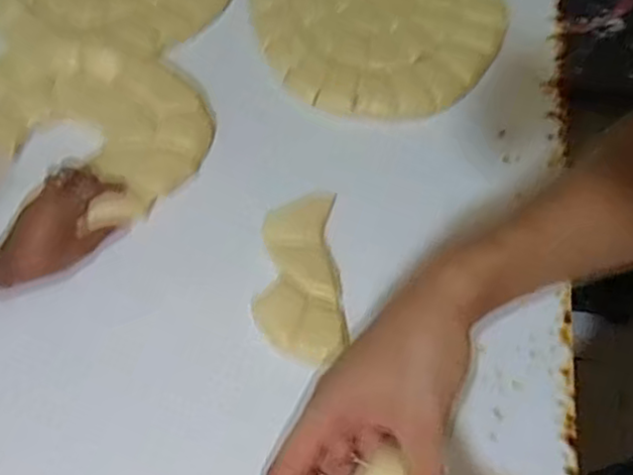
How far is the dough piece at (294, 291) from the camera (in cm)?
62.3
